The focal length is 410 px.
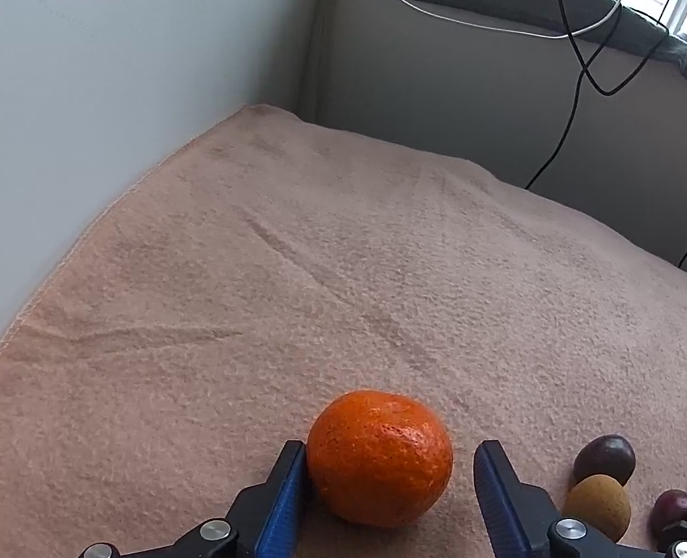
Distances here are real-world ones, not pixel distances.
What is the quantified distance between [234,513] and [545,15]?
0.43m

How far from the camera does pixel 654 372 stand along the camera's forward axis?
0.567 feet

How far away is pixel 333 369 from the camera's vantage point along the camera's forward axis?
0.14m

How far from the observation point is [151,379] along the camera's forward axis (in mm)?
127

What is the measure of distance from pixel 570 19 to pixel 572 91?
3.06 inches

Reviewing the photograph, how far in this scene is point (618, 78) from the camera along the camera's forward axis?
313 millimetres

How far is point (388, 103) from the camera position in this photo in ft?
1.34

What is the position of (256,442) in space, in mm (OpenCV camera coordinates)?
(-28, 49, 119)

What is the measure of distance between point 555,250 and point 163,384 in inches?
8.91

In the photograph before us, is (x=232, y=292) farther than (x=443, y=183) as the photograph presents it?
No

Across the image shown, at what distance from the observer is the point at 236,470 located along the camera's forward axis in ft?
0.36

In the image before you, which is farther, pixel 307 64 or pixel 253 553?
pixel 307 64

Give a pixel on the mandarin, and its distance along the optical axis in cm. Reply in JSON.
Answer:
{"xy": [380, 459], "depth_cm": 9.2}

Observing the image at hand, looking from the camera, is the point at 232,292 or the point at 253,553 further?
the point at 232,292

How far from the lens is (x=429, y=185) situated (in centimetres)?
25.5

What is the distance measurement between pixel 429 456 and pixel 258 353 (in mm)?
74

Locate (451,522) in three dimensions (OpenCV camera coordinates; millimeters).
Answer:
(32, 75, 108)

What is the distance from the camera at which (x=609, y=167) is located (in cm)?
36.9
